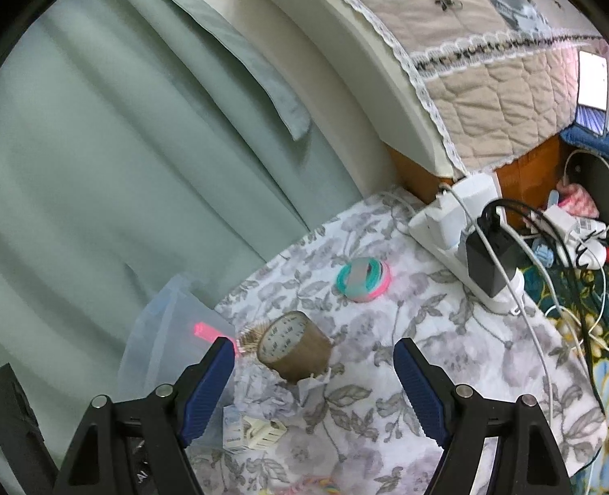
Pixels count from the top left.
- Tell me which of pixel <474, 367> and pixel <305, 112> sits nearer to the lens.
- Out of pixel <474, 367> and pixel <305, 112>, closest to the camera is pixel <474, 367>.
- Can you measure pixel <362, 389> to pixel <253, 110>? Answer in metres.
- Going straight from pixel <362, 389> to pixel <253, 110> covers 0.42 m.
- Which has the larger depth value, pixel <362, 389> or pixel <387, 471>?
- As for pixel <362, 389> and pixel <387, 471>, the farther away is pixel <362, 389>.
